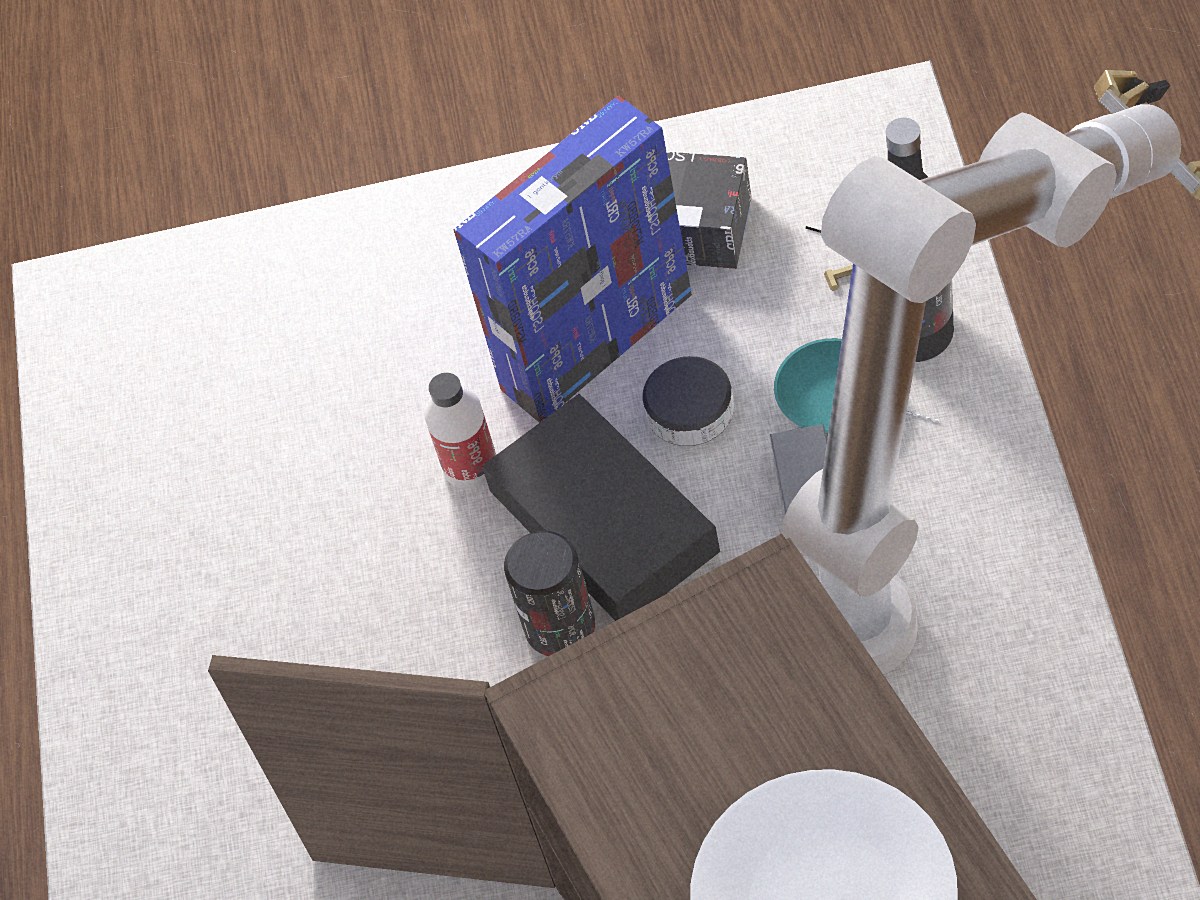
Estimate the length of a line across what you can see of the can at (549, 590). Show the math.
Actual size ≈ 6.4 cm
Edges: (514, 602), (583, 579)
Size in pixels = √((583 − 514)² + (602 − 579)²) = 73 px
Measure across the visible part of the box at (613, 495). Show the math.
Actual size ≈ 10.7 cm
Edges: (568, 539), (649, 462)
Size in pixels = √((649 − 568)² + (539 − 462)²) = 112 px
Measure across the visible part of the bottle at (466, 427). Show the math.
Actual size ≈ 5.2 cm
Edges: (432, 438), (485, 421)
Size in pixels = √((485 − 432)² + (438 − 421)²) = 56 px
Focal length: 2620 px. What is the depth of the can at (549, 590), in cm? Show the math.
Depth = focal length × actual size ÷ size in pixels = 2620 × 6.4 ÷ 73 = 229.7 cm
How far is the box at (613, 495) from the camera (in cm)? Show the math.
Depth = focal length × actual size ÷ size in pixels = 2620 × 10.7 ÷ 112 = 250.3 cm
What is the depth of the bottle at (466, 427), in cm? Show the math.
Depth = focal length × actual size ÷ size in pixels = 2620 × 5.2 ÷ 56 = 243.3 cm
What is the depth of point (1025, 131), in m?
2.11
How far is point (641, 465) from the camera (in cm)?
243.2
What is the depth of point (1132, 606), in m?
3.33
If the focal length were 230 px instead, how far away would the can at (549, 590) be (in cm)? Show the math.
Depth = focal length × actual size ÷ size in pixels = 230 × 6.4 ÷ 73 = 20.2 cm
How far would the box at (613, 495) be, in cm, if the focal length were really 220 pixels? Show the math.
Depth = focal length × actual size ÷ size in pixels = 220 × 10.7 ÷ 112 = 21.0 cm
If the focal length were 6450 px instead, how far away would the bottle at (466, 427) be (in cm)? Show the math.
Depth = focal length × actual size ÷ size in pixels = 6450 × 5.2 ÷ 56 = 598.9 cm
